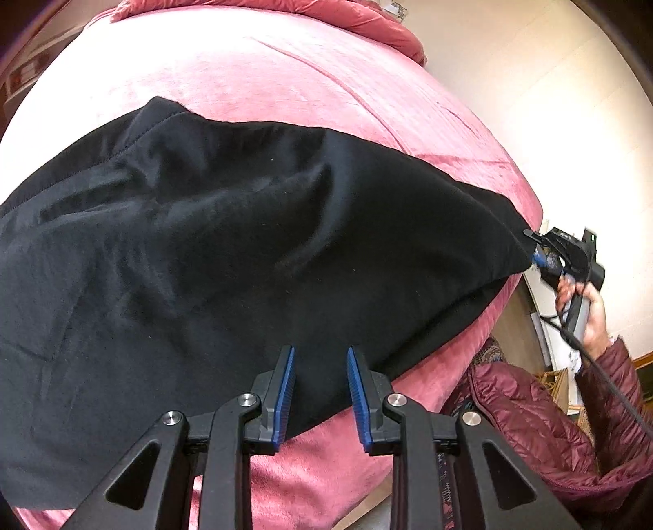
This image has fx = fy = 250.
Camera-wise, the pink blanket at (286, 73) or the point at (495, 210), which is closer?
The pink blanket at (286, 73)
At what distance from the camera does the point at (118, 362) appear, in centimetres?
9.9 centimetres
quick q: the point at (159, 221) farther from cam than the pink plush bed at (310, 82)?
No
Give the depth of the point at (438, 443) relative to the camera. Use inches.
2.4 inches
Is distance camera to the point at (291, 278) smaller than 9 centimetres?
No
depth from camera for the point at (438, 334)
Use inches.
7.6 inches
